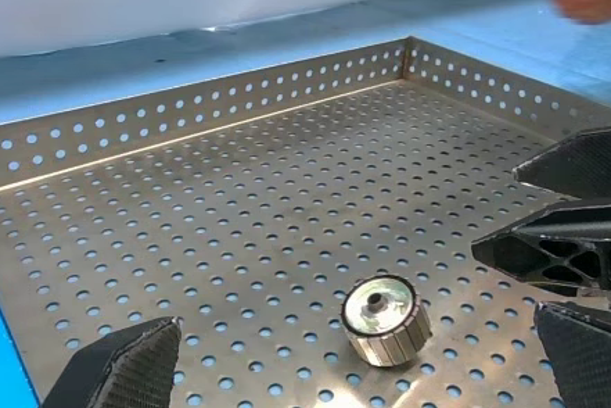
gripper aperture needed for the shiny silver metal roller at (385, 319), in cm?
3.7 cm
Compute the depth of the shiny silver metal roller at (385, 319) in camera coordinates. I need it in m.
0.250 m
